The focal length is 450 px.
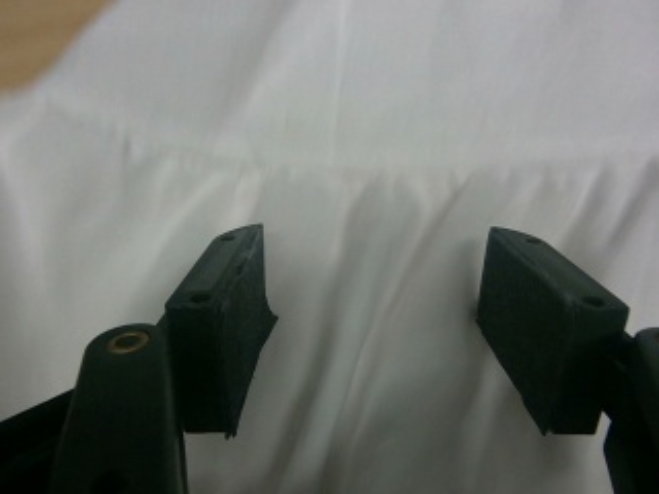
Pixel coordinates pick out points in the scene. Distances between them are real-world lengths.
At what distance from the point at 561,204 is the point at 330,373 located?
0.264ft

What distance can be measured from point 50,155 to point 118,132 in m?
0.023

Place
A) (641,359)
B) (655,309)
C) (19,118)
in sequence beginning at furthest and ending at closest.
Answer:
(19,118) → (655,309) → (641,359)

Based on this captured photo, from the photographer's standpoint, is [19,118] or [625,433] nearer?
[625,433]

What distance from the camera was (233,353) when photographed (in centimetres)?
8.0

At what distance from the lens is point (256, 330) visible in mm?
95

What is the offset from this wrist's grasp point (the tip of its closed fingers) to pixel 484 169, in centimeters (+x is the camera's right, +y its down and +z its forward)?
(3.7, -3.1, 2.2)

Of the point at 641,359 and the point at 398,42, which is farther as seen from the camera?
the point at 398,42

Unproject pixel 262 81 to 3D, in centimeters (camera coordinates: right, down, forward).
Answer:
(-2.4, -5.9, 15.9)

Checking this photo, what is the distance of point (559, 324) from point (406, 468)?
44 mm

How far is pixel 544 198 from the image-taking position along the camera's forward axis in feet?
0.416

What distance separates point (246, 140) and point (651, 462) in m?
0.131

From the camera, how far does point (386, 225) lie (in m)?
0.126

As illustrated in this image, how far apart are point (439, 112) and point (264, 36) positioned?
0.071 metres

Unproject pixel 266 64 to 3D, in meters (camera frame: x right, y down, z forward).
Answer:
(-0.023, -0.066, 0.161)

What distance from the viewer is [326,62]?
0.530ft

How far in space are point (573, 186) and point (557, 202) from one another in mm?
10

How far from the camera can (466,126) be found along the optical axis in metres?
0.150

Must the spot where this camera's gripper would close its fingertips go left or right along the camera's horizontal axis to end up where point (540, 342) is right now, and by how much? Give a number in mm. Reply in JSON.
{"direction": "right", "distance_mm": 27}

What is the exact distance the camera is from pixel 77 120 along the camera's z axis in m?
0.154

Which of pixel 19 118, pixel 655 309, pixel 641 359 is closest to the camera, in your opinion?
pixel 641 359

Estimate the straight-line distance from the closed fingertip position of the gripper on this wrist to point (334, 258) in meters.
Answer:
0.013

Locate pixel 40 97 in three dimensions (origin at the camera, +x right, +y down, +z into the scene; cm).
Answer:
(-10.2, -5.3, 15.8)

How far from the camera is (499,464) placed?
0.093 metres

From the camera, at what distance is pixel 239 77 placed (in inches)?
6.30

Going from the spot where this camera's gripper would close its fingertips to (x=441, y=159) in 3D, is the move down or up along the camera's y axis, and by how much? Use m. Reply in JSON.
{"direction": "up", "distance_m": 0.035}

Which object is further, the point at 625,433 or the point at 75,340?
the point at 75,340
